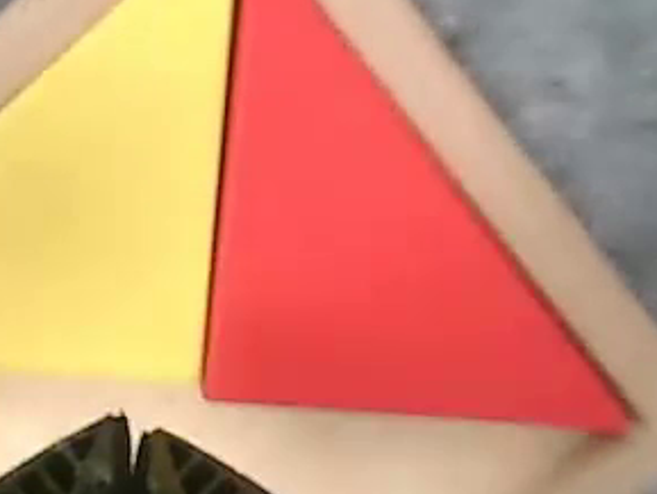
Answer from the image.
How far is the spot at <46, 185> from where the picture was taken? Measure in centimetres. Number only.
14.6

Is the camera more than 20 cm away from the spot at <71, 351>? Reply YES or NO.
NO

How much extra distance from the camera does the spot at <621, 208> have compared with the yellow triangle at pixel <53, 224>? Measure in centimetres. Number only.
2.3

